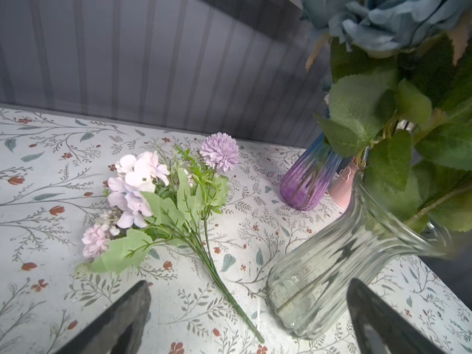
Question: In normalised coordinates running from -1 at the left edge to +1 at the right edge, is the vase at (356,245)'s horizontal coordinate negative or positive?
Answer: Positive.

Question: Would a left-to-right scan of this photo reach the vase at (356,245) before the big green leaf at (128,250)?
Answer: No.

